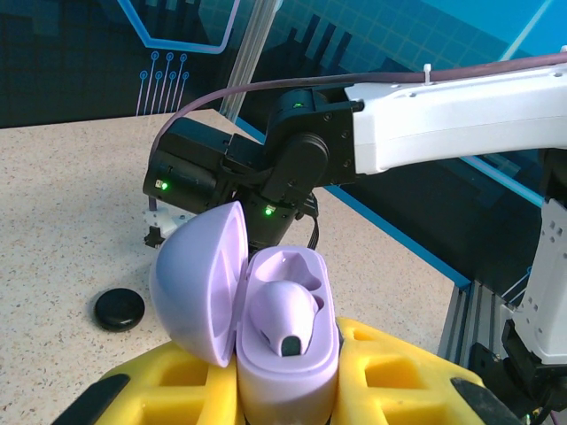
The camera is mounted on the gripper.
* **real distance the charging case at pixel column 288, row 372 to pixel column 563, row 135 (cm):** 28.0
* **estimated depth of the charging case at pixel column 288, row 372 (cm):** 6.0
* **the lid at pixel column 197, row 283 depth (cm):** 6.2
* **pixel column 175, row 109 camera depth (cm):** 79.5
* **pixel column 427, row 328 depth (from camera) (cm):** 55.3
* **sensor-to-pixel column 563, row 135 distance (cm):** 24.1
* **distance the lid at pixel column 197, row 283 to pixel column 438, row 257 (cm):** 80.7
